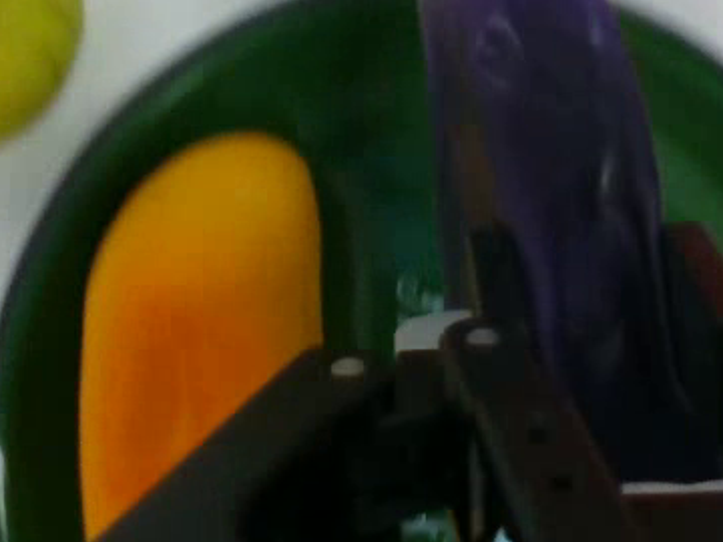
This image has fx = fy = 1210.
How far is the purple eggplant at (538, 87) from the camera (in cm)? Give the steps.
Physical size ≈ 3.3 cm
Endpoints: (432, 108), (631, 69)
Size in pixels = sqrt((631 - 432)^2 + (108 - 69)^2) = 203 px
Depth = focal length * physical size / size in pixels = 1210 * 3.3 / 203 = 19.7 cm
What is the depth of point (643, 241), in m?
0.185
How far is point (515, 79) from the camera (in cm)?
18.9
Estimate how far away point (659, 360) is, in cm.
18.0
